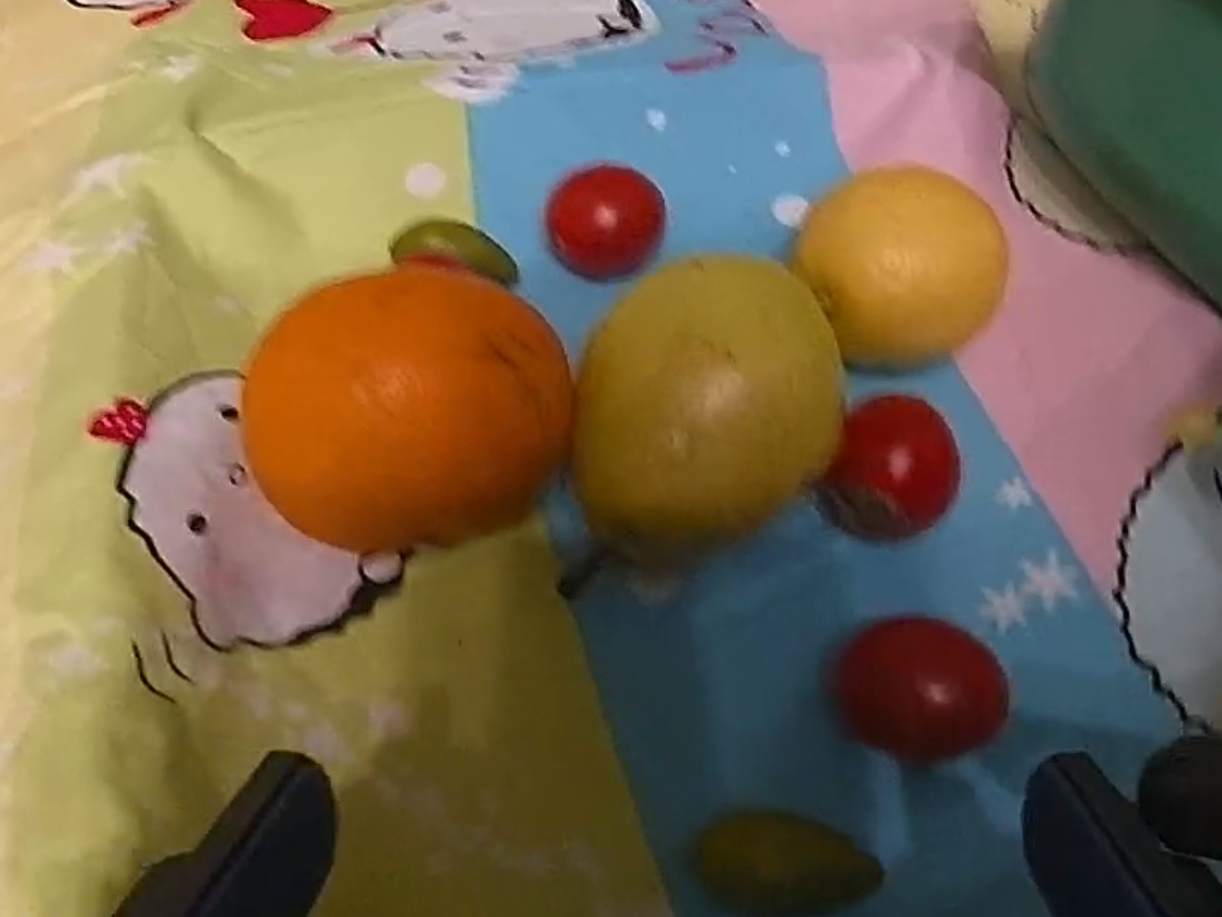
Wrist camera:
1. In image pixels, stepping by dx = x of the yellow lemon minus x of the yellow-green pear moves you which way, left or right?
right
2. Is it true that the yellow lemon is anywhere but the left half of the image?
yes
